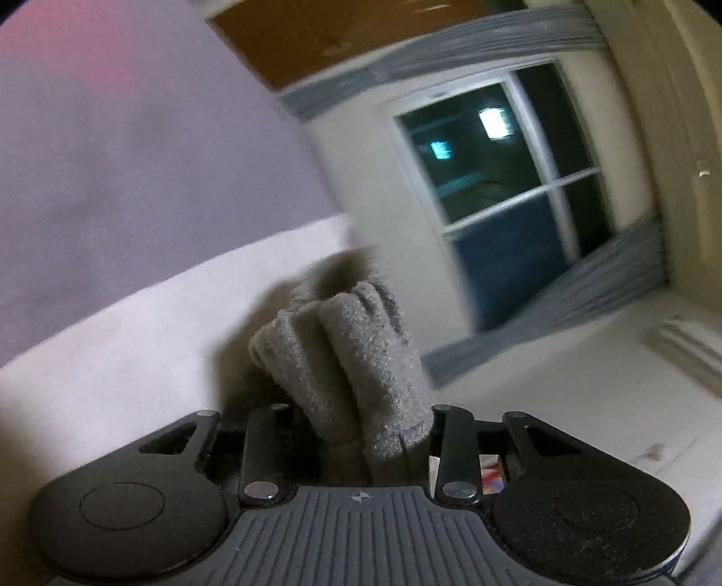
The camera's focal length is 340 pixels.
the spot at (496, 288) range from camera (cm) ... 206
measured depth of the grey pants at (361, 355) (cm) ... 11
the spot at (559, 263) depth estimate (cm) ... 202
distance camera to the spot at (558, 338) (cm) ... 213
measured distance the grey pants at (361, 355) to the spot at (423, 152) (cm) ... 191
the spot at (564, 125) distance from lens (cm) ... 165
